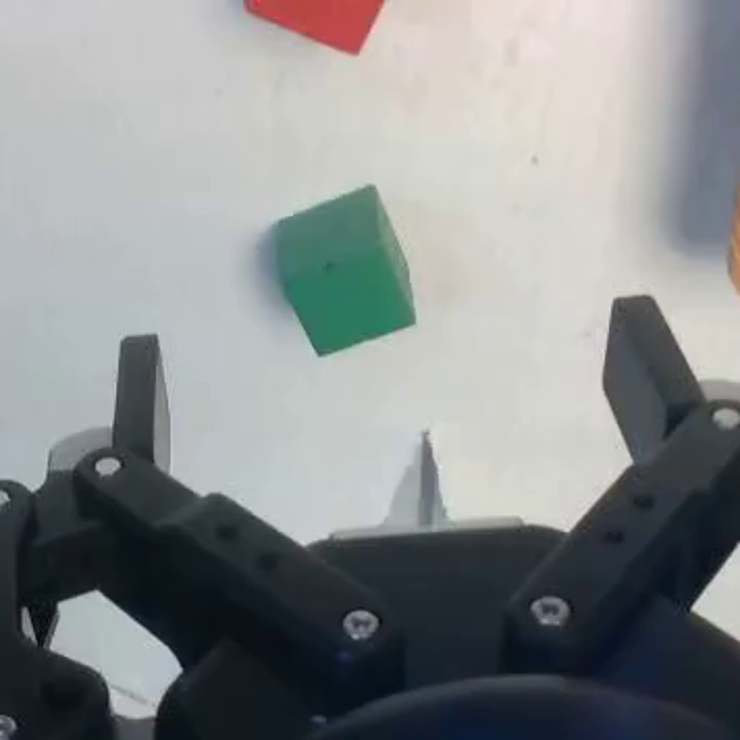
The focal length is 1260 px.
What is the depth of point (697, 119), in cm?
56.5
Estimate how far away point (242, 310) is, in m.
0.64
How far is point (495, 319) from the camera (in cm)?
64.5
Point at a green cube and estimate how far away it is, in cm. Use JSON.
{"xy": [348, 269], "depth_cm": 56.5}
